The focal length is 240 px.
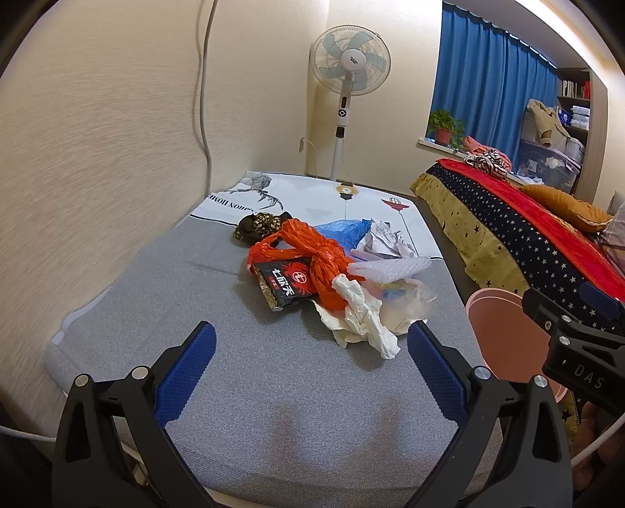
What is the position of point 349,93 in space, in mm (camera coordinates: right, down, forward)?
(207, -922, 1133)

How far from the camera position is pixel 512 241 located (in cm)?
43.3

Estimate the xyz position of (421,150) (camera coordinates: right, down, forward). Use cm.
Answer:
(75.8, -73.3, 144.6)

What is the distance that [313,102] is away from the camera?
53.15 inches

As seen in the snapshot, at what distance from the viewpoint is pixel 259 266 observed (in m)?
0.260

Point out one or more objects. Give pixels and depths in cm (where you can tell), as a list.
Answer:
- clear bag (406, 301)
- standing fan (350, 67): 95.2 cm
- orange plastic bag (320, 258): 28.5 cm
- blue bag (344, 231): 37.5 cm
- cable (202, 97)
- black snack packet (287, 283): 25.6 cm

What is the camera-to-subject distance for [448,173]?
0.883 m

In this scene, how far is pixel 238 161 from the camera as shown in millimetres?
576

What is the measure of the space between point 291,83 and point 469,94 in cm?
194.7

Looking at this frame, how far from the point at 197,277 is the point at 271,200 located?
0.285 m

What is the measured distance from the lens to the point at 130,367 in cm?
16.2

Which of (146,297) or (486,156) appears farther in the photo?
(486,156)

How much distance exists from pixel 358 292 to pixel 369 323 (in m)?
0.033

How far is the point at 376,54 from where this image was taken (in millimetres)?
916

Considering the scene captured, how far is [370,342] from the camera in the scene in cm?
21.4

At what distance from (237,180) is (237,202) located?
0.526 ft

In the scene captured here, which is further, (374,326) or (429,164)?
(429,164)

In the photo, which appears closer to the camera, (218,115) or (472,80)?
(218,115)
